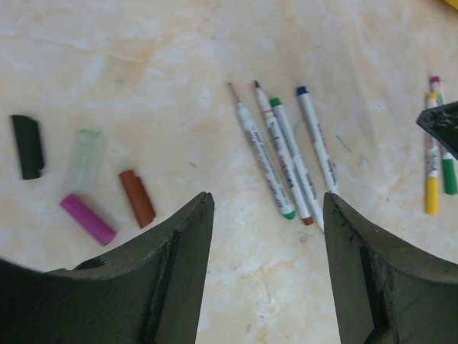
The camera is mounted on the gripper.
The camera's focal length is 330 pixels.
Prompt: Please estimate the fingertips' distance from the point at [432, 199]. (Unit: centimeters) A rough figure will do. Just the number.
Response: 29

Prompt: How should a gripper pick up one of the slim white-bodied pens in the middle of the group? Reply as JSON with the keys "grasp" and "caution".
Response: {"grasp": "close the fingers across the narrow barrel near its middle", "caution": "avoid nudging the neighbouring pens or pressing on the tip"}

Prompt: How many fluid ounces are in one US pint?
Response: 16 US fluid ounces

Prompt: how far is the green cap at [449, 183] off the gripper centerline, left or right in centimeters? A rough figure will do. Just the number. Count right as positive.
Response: 21

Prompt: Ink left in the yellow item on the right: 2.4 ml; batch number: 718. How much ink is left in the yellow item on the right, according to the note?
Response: The yellow item has 2.4 ml of ink left.

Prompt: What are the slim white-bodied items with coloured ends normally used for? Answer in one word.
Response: Drawing

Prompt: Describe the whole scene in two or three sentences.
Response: Several slim, pen-like items lie on a pale, marbled surface, with more at the right side. Four short pieces in different colours are scattered on the left. Black gripper fingers reach in from the bottom of the view.

